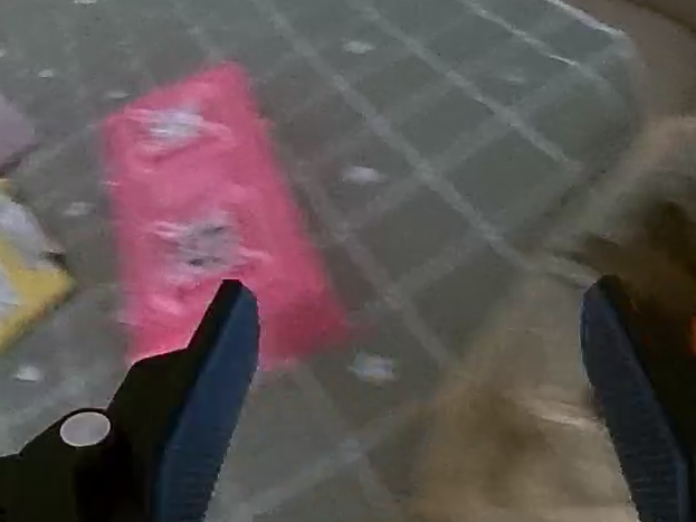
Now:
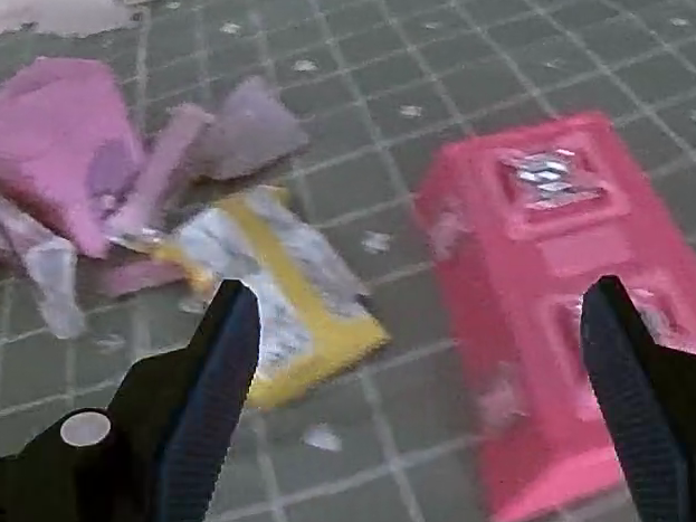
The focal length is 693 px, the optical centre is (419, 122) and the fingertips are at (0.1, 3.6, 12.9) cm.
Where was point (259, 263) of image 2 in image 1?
out of view
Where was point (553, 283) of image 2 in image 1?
[155, 212]
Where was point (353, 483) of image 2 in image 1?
[46, 402]
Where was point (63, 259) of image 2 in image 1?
out of view
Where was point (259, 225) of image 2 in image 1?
out of view
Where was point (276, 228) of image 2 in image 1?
out of view
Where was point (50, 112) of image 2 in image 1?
out of view
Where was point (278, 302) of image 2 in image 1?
out of view
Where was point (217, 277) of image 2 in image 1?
out of view
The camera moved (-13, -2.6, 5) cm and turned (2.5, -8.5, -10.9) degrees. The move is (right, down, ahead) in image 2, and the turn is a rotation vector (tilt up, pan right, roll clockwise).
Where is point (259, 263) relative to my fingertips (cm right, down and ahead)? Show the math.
Match in image 1: out of view, so can't triangulate
Depth ≈ 29.9 cm
Right of the camera ≈ -7.2 cm
Down from the camera ≈ 6.3 cm
From the fingertips = (right, down, depth) - fingertips = (-7.2, 6.3, 29.9) - (0.1, 3.6, 12.9) = (-7.3, 2.7, 17.0) cm
If I closed now, would that point be between the fingertips? no
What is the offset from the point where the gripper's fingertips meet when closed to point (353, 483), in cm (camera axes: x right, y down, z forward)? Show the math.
Match in image 1: (46, 402)
Lens distortion: too large to triangulate
Depth ≈ 23.8 cm
Right of the camera ≈ -2.5 cm
Down from the camera ≈ 13.7 cm
From the fingertips = (right, down, depth) - fingertips = (-2.5, 13.7, 23.8) - (0.1, 3.6, 12.9) = (-2.6, 10.1, 10.9) cm
If I closed now, would that point be between the fingertips? no
